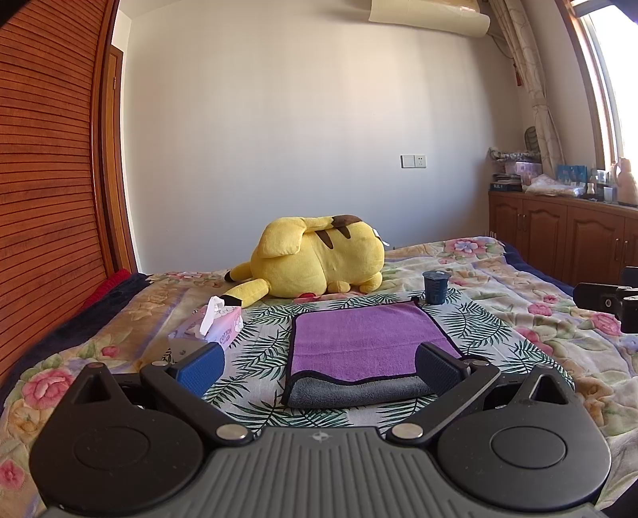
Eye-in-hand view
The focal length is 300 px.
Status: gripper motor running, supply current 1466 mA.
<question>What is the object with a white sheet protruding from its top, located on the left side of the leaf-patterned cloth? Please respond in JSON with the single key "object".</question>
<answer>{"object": "tissue pack"}</answer>
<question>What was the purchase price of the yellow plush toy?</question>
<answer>The price of the plush toy cannot be determined from the photo.</answer>
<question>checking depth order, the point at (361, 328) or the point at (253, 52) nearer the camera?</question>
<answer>Looking at the point at (361, 328) and the point at (253, 52), the camera sits closer to the point at (361, 328).</answer>
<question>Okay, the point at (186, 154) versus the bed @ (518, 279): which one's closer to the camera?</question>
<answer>In the comparison between the point at (186, 154) and the bed @ (518, 279), the closer to the camera is the bed @ (518, 279).</answer>
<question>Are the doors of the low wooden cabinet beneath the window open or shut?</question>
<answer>Shut</answer>
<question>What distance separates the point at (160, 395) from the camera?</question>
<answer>The picture puts the point at (160, 395) at a depth of 2.9 inches.</answer>
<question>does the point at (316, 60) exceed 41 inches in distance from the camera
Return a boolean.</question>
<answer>True</answer>
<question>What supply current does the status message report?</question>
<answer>The reported supply current is 1466 mA.</answer>
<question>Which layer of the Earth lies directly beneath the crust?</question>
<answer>The mantle</answer>
